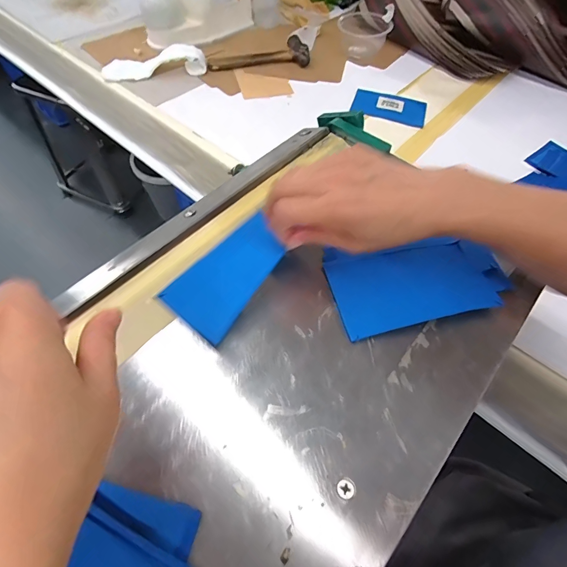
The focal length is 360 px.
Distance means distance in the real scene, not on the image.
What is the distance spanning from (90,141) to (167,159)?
2.804ft

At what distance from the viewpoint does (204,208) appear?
36.9 cm

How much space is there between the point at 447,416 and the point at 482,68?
2.586 ft

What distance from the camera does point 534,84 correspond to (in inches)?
29.98

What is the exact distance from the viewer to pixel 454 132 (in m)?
0.802

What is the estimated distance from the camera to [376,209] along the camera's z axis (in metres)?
0.250

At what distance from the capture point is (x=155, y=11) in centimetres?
77.6

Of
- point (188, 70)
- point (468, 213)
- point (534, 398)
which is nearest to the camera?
point (468, 213)

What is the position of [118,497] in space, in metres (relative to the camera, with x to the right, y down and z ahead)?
(-0.103, 0.134, 0.228)

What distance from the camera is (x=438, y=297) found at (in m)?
0.317

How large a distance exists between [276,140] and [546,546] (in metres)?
0.678

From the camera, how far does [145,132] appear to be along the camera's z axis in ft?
2.393

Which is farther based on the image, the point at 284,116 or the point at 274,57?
the point at 274,57

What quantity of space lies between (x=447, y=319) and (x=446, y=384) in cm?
5.5

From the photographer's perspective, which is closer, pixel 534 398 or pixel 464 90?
pixel 534 398

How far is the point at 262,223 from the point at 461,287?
0.181 m

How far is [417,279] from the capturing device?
0.322 metres

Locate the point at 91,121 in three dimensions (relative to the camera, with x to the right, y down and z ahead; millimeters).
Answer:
(-472, -398, 898)

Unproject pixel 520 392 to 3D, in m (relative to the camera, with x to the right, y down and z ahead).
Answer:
(0.292, 0.134, 0.448)

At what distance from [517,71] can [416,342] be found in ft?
2.559

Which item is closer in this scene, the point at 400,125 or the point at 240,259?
the point at 240,259

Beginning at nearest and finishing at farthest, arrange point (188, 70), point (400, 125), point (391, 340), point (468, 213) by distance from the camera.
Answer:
point (468, 213), point (391, 340), point (400, 125), point (188, 70)

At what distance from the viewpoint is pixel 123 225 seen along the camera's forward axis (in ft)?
5.277
